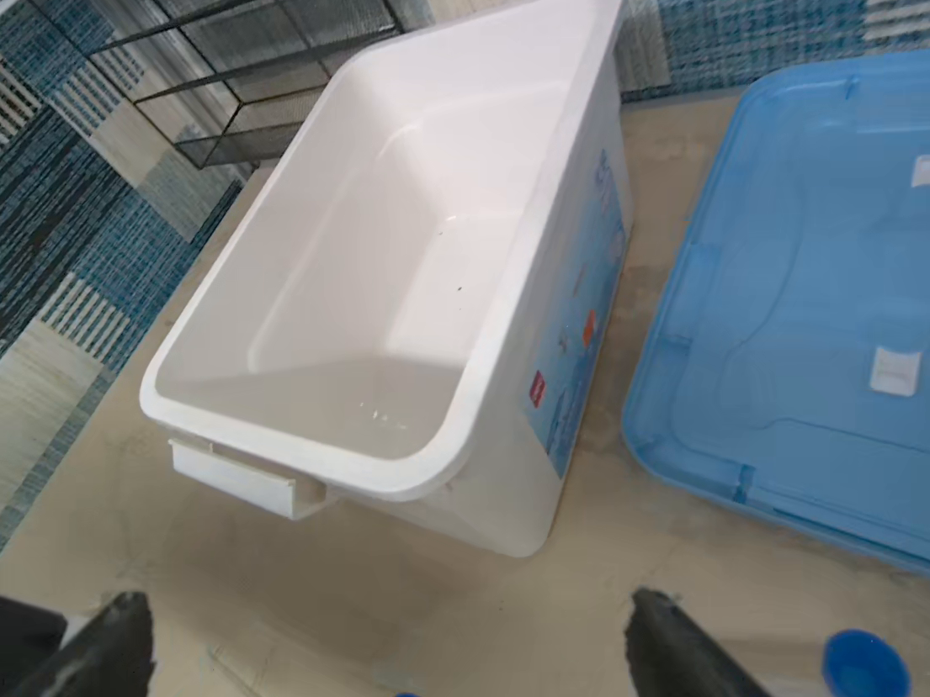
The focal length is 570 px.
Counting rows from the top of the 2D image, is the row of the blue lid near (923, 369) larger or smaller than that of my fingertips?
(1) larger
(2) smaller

(2) smaller

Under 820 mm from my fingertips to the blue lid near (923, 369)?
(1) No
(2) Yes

(2) Yes

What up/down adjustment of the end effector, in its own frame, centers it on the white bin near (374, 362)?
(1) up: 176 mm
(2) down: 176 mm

(2) down: 176 mm

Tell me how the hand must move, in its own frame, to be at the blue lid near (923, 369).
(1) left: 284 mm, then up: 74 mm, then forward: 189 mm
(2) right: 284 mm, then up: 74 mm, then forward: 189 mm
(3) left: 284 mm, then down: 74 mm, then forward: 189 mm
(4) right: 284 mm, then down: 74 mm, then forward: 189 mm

(4) right: 284 mm, then down: 74 mm, then forward: 189 mm

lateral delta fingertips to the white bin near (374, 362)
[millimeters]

left: 9 mm

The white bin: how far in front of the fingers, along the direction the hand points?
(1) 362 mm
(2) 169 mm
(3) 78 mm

(1) 362 mm

